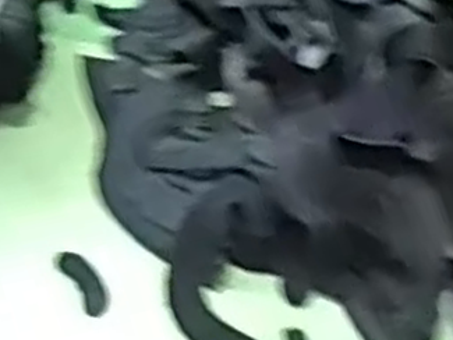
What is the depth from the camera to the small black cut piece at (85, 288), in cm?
95.8
